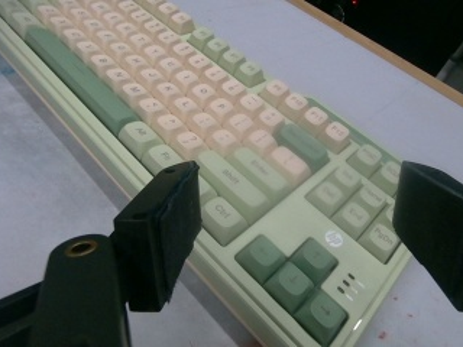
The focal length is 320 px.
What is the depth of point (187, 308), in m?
0.152
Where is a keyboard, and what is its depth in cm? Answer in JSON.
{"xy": [164, 99], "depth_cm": 20.8}
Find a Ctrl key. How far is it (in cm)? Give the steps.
Pixel: (224, 223)
Edges: (205, 203), (237, 235)
Span in pixels = √((237 - 205)² + (235 - 203)²) = 45 px
True span ≈ 2.3 cm
Distance from the camera = focal length × true span / span in pixels = 320 × 2.3 / 45 = 16.4 cm
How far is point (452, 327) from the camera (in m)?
0.183
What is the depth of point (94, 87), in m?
0.198
